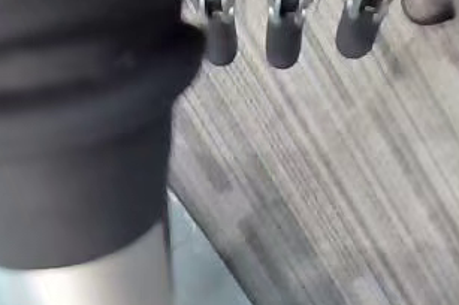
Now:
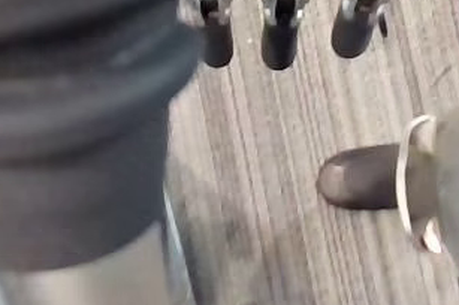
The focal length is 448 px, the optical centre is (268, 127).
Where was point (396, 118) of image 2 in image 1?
hidden
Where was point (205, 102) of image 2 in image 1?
hidden
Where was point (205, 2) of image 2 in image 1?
on the gripper
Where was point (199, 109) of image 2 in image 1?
hidden
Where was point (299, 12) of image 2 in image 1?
on the gripper
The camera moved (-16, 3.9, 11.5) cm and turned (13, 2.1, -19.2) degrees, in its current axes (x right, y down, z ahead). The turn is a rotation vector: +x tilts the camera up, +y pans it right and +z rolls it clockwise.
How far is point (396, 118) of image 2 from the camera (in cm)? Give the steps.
Same point in image 1: hidden, so can't triangulate
Estimated depth ≈ 51.7 cm
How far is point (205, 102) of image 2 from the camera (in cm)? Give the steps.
Same point in image 1: hidden, so can't triangulate
Estimated depth ≈ 57.6 cm
